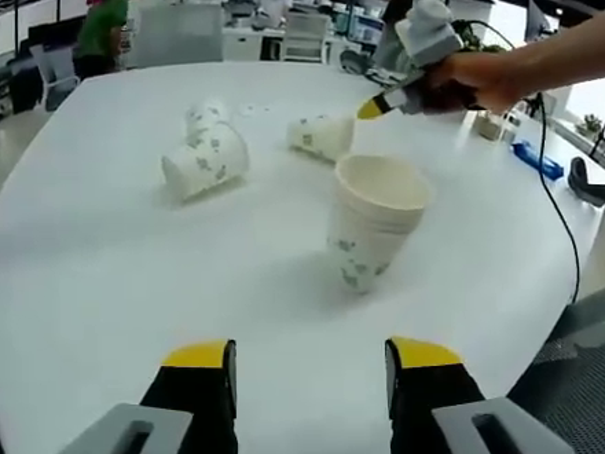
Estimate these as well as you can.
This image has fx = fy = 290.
Q: Find the distance between the white table seen at (x=98, y=275) and the camera. Reply in plain English.
A: Seen from the camera, the white table seen at (x=98, y=275) lies at a depth of 8.9in.
Q: Find the distance between the single tipped cup seen at (x=321, y=136) and the camera. Reply in plain English.
A: Seen from the camera, the single tipped cup seen at (x=321, y=136) lies at a depth of 16.2in.
Q: Find the distance between the surface at (x=409, y=257) and the camera. Reply in plain English.
A: Seen from the camera, the surface at (x=409, y=257) lies at a depth of 11.8in.
Q: Find the distance between the surface at (x=290, y=36) and the camera. Reply in plain English.
A: Seen from the camera, the surface at (x=290, y=36) lies at a depth of 97.7in.
Q: Find the distance between the surface at (x=268, y=395) and the camera. Reply in plain English.
A: Seen from the camera, the surface at (x=268, y=395) lies at a depth of 7.1in.
Q: Find the distance between the surface at (x=336, y=421) and the camera. Reply in plain English.
A: Seen from the camera, the surface at (x=336, y=421) lies at a depth of 6.7in.
